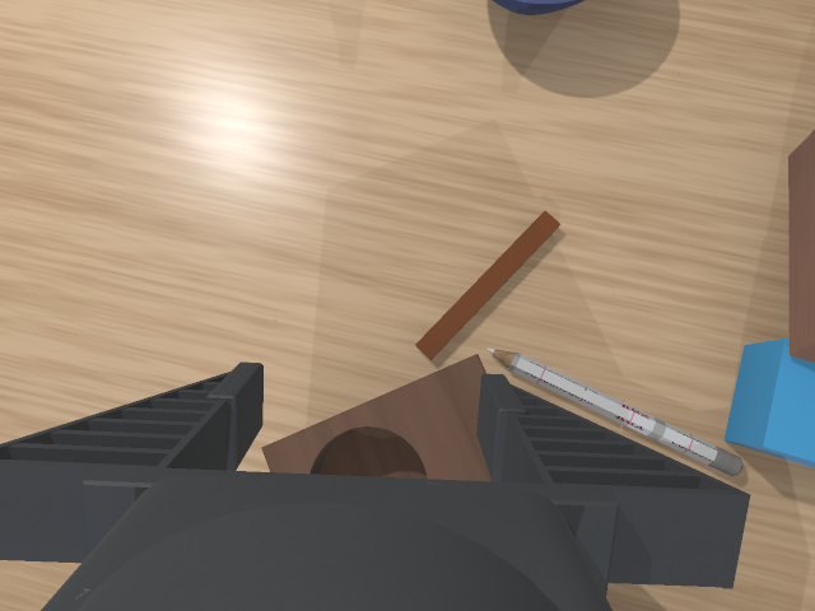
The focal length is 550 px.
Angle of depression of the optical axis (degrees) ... 80
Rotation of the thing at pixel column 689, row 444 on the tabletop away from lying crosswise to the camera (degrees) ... 26
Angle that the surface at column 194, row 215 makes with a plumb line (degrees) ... 90
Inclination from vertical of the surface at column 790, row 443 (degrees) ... 90
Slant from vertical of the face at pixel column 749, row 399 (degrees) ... 0
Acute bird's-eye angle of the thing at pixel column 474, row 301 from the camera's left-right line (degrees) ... 46
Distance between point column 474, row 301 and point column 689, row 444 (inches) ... 4.2
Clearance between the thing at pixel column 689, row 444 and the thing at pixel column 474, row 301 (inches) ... 0.6
